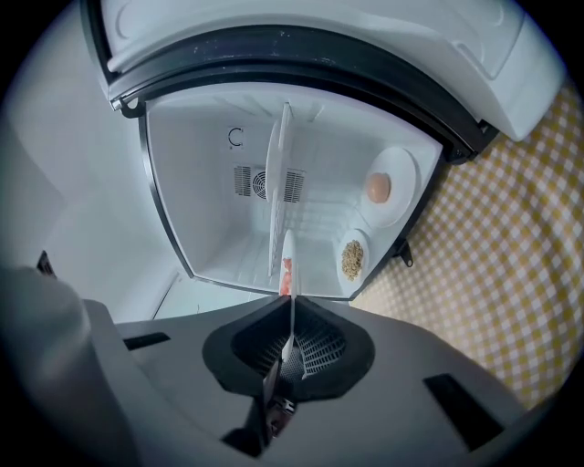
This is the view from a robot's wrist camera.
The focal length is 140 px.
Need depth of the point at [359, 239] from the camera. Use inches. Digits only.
11.8
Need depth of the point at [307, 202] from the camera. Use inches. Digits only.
16.0
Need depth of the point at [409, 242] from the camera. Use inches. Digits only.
9.1
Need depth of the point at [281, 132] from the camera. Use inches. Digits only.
6.4
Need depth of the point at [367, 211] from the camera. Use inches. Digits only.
10.8
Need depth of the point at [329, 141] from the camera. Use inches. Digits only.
11.9
